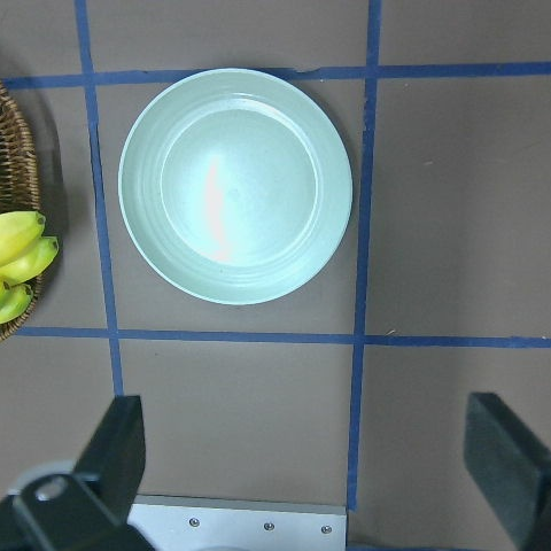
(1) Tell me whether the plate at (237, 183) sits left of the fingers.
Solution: Yes
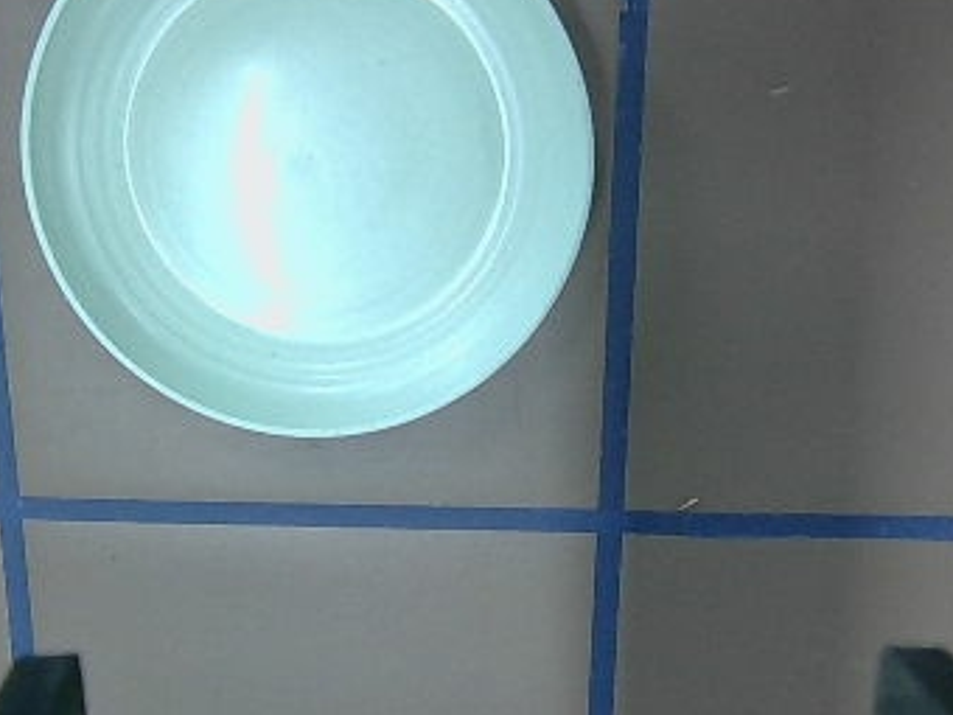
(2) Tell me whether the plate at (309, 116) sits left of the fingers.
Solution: Yes
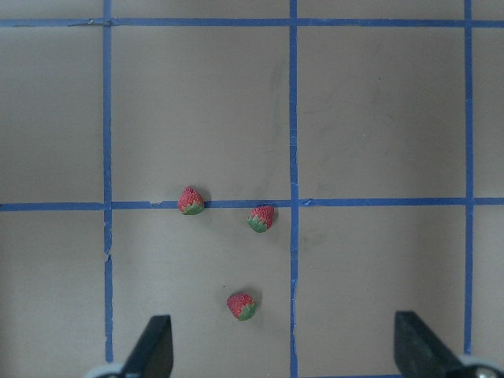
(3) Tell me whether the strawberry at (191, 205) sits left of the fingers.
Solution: Yes
